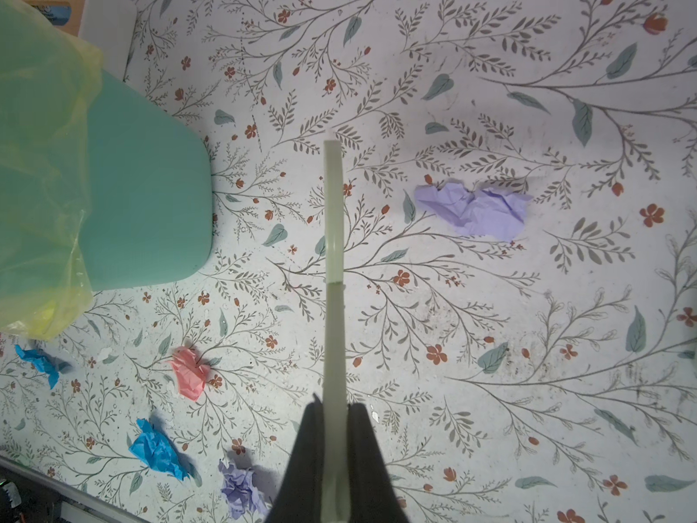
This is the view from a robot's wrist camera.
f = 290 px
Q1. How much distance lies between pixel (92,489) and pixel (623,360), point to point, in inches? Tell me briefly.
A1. It's about 25.3 inches.

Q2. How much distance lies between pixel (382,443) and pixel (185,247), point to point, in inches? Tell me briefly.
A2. It's about 11.1 inches.

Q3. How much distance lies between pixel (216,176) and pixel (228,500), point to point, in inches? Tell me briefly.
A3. It's about 13.6 inches.

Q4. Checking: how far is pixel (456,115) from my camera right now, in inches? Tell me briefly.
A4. Approximately 11.4 inches.

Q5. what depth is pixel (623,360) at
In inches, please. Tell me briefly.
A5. It's 9.9 inches away.

